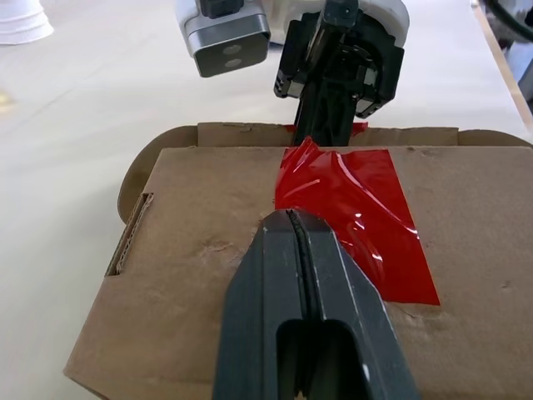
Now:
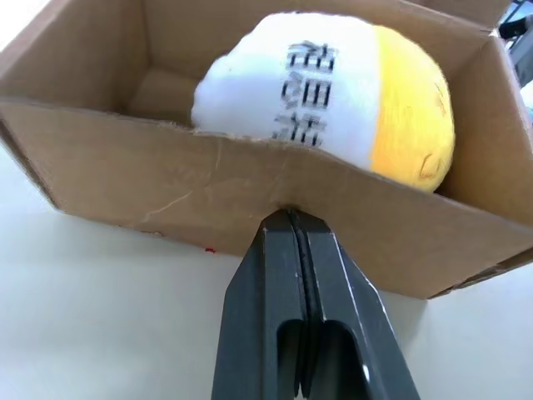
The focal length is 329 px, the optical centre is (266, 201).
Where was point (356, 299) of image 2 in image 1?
on the gripper
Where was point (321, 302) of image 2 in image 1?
on the gripper
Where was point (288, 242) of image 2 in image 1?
on the gripper
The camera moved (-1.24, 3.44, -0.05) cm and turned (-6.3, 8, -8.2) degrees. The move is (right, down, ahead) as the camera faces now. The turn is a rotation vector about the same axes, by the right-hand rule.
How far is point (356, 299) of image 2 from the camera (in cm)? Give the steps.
Match in image 1: it moves with the camera, so can't triangulate
Depth ≈ 6.0 cm
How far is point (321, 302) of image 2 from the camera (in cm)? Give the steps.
Match in image 1: it moves with the camera, so can't triangulate
Depth ≈ 5.8 cm
